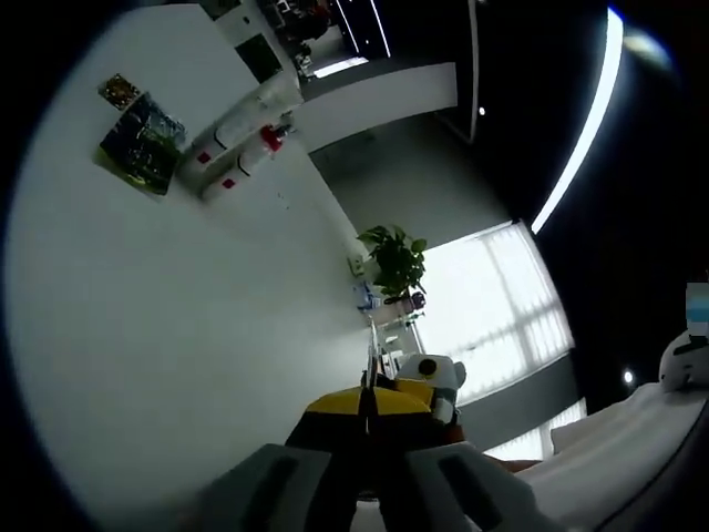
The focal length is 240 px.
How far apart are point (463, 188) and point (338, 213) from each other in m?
2.123

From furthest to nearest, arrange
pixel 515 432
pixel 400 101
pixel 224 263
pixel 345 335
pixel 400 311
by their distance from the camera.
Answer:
1. pixel 400 101
2. pixel 515 432
3. pixel 400 311
4. pixel 345 335
5. pixel 224 263

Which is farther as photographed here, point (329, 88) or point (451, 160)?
point (451, 160)

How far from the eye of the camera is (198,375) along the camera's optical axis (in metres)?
0.175

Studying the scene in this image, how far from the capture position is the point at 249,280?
0.323 meters

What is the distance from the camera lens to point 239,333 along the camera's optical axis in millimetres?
263

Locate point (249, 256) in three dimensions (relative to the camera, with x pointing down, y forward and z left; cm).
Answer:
(-3.9, 34.1, 18.5)

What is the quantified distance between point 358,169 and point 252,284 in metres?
3.125

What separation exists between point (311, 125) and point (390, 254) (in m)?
2.117

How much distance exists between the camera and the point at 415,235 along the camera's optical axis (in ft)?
8.555

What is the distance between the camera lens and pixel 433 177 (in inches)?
108.65

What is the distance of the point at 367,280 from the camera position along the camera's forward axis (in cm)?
105.1

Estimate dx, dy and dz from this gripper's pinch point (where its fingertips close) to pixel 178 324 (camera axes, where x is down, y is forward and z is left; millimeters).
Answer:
(-8, 50, 181)

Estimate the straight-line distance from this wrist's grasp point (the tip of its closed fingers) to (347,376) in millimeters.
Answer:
467

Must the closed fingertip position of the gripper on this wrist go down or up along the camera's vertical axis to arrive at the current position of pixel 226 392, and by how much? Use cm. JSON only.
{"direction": "down", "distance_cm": 7.0}

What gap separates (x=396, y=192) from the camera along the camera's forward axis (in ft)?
9.207

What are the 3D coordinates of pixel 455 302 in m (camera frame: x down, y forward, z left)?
(0.220, 2.345, -0.957)

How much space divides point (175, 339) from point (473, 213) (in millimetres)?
2932

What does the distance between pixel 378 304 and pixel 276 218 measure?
0.630 metres

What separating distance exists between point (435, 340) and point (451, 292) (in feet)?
1.785

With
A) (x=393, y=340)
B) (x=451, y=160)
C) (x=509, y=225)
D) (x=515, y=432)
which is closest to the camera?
(x=393, y=340)

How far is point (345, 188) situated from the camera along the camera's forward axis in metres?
2.971

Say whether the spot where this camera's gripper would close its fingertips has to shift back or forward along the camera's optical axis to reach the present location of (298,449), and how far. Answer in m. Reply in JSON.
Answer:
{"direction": "back", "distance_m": 0.066}

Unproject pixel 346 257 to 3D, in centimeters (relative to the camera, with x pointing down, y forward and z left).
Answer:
(-10.4, 103.4, 8.5)

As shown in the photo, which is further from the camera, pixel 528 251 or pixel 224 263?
pixel 528 251

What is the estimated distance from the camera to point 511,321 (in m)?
2.141

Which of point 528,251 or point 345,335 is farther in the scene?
point 528,251
